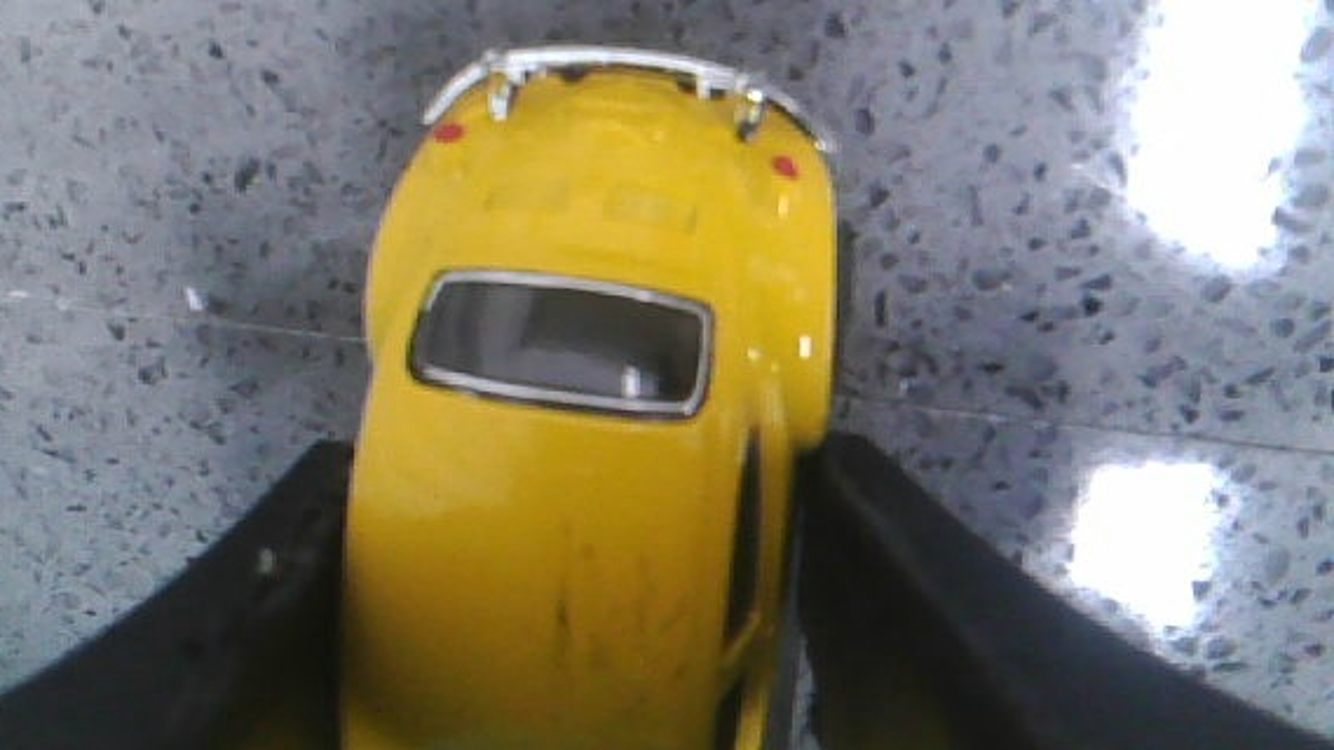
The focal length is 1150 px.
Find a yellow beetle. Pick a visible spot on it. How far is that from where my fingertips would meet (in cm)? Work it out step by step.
Where the fingertips would meet: pixel (581, 581), depth ≈ 11.6 cm
Yellow beetle: pixel (601, 289), depth ≈ 9.5 cm
Forward = object depth − fingertip depth = 9.5 − 11.6 = -2.1 cm
Right of the fingertips ≈ 0.2 cm
Down from the fingertips ≈ -3.0 cm
Straight-line distance = √(forward² + right² + down²) = √((-2.1)² + 0.2² + (-3.0)²) = 3.7 cm
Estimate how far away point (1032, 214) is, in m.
0.113
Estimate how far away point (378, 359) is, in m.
0.101
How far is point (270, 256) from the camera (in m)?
0.136
